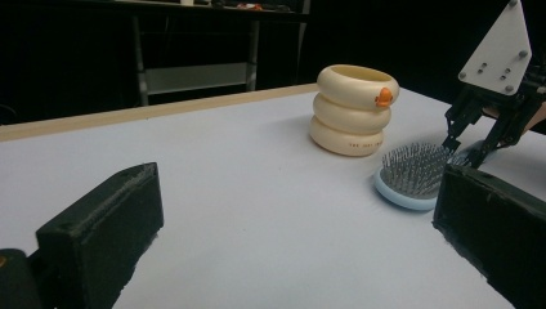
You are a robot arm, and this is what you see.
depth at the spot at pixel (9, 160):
11.2 inches
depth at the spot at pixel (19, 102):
47.2 inches
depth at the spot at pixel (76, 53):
46.5 inches
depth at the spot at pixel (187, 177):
11.6 inches
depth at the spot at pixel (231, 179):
11.8 inches
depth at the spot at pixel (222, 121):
16.5 inches
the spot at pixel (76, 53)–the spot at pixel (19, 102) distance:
12.9 inches
